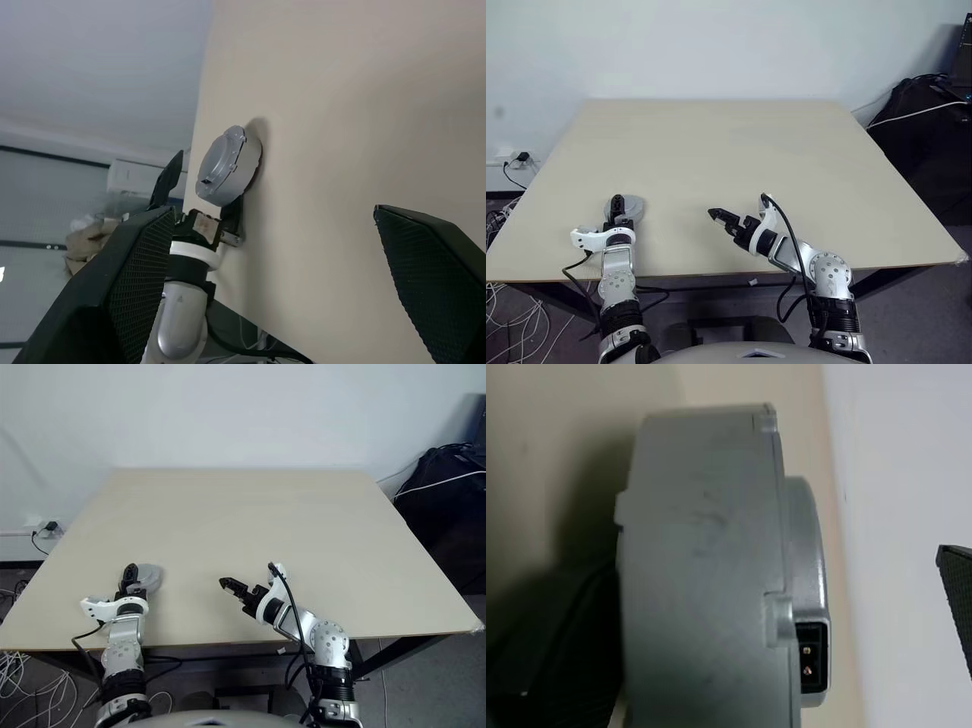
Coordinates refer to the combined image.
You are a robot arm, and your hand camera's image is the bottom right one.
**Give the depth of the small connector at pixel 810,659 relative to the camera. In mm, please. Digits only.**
78

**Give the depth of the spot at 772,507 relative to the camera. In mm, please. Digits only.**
74

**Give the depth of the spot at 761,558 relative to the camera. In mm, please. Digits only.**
72

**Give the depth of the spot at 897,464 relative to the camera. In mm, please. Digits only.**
521

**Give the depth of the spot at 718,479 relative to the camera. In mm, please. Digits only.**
77

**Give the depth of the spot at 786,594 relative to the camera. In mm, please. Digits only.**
71

